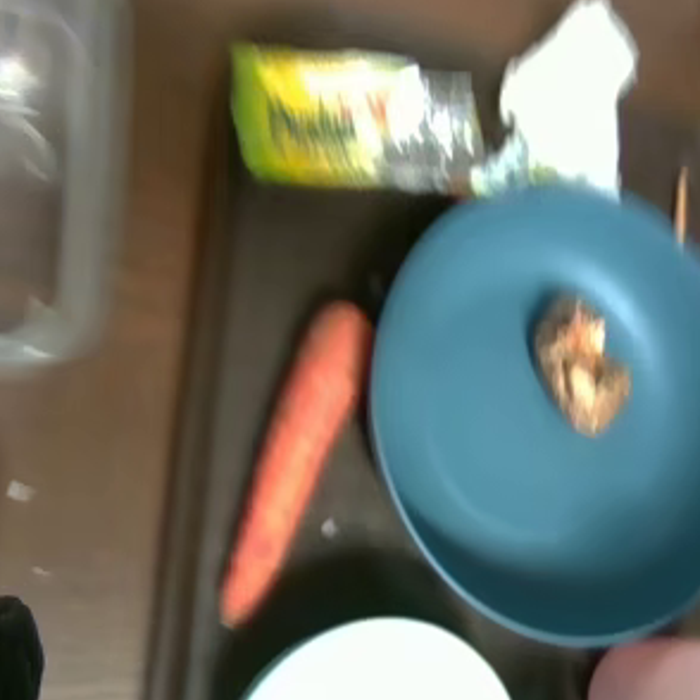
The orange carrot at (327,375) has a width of 2.4 cm.
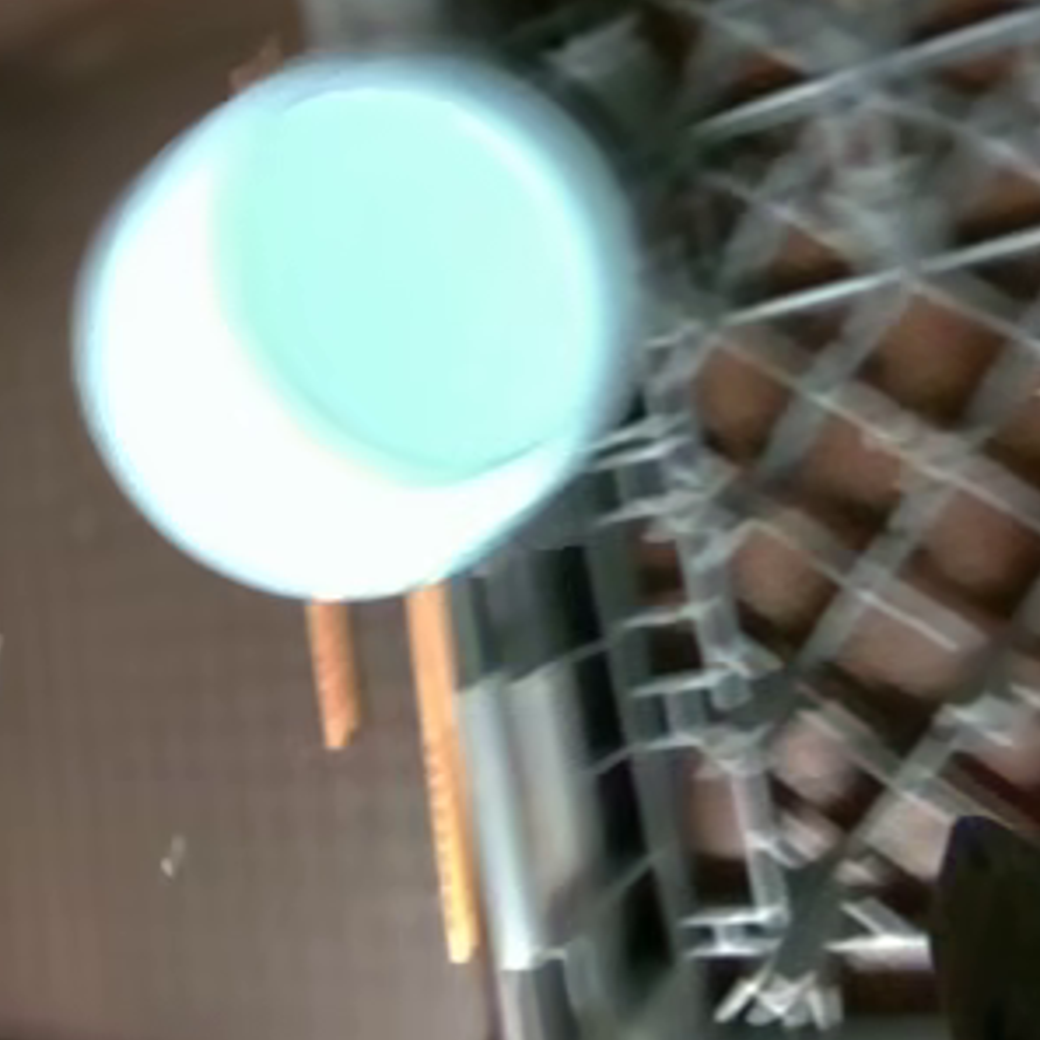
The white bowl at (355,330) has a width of 12.2 cm.
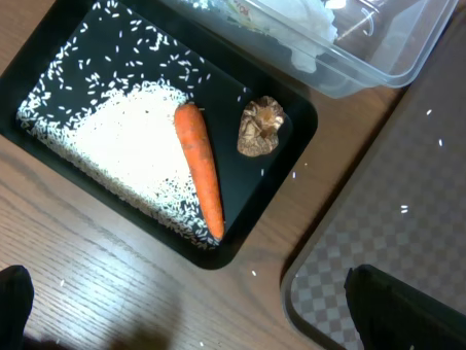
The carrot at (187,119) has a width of 2.4 cm.
